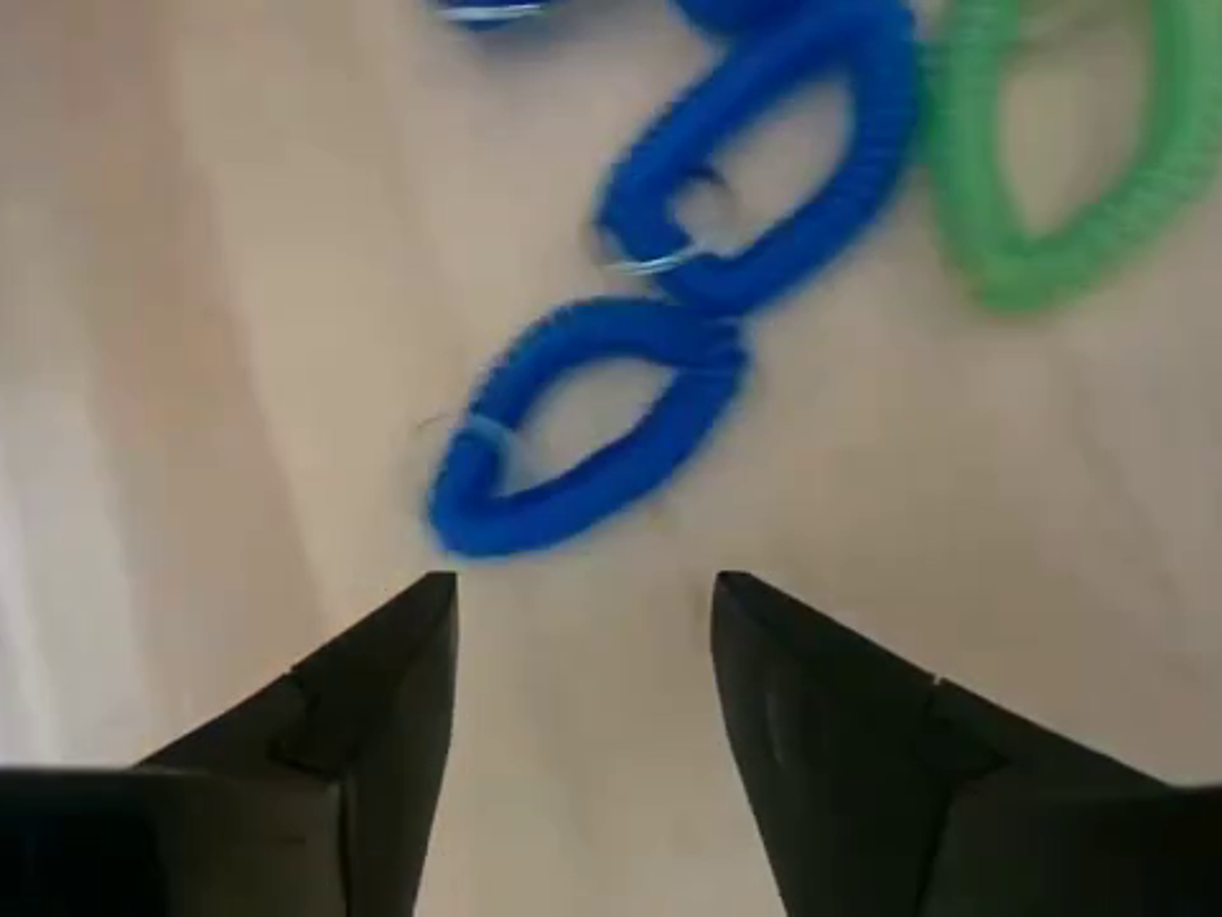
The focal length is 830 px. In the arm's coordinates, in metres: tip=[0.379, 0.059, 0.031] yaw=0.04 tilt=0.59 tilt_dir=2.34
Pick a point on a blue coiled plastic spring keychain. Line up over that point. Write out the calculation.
Blue coiled plastic spring keychain: pixel (647, 334)
Where the gripper would land: (661, 592)
Gap right in the image ≈ 0.001 m
Gap up in the image ≈ 0.043 m
Image right, in the arm's axes = (cos(yaw), sin(yaw)) = (cos(0.04), sin(0.04)) = (0.999, 0.040)
Image up, in the arm's axes = (-sin(yaw), cos(yaw)) = (-0.040, 0.999)
Move = gap right × image right + gap up × image up = 0.001 × (0.999, 0.040) + 0.043 × (-0.040, 0.999) = (-0.001, 0.043) m
New position = tip + move = (0.379, 0.059) + (-0.001, 0.043) = (0.378, 0.102) m
Length of the move = √((-0.001)² + 0.043²) = 0.043 m
Lined up to begin with (within 0.02 m)? 0.043 ≥ 0.02, so no
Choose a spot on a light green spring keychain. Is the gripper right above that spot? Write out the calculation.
Light green spring keychain: pixel (1027, 268)
Where the gripper would land: (661, 592)
Gap right in the image ≈ 0.056 m
Gap up in the image ≈ 0.049 m
Image right, in the arm's axes = (cos(yaw), sin(yaw)) = (cos(0.04), sin(0.04)) = (0.999, 0.040)
Image up, in the arm's axes = (-sin(yaw), cos(yaw)) = (-0.040, 0.999)
Move = gap right × image right + gap up × image up = 0.056 × (0.999, 0.040) + 0.049 × (-0.040, 0.999) = (0.054, 0.051) m
New position = tip + move = (0.379, 0.059) + (0.054, 0.051) = (0.433, 0.110) m
Length of the move = √(0.054² + 0.051²) = 0.074 m
Lined up (within 0.02 m)? 0.074 ≥ 0.02, so no
